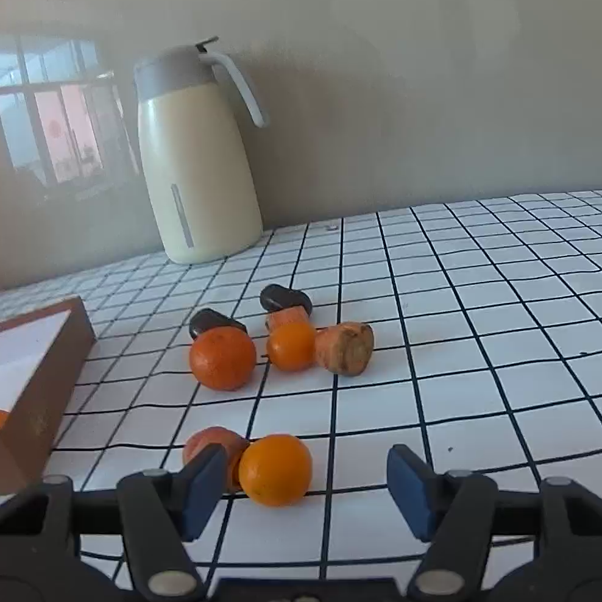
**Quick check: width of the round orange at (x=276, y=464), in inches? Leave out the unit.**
1.2

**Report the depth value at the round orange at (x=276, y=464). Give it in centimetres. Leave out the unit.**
18.6

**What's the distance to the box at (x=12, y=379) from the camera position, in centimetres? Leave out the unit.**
36.2

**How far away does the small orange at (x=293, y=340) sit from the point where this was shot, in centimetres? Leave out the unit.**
28.4

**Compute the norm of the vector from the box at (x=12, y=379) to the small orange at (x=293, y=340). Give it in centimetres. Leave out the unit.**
28.2

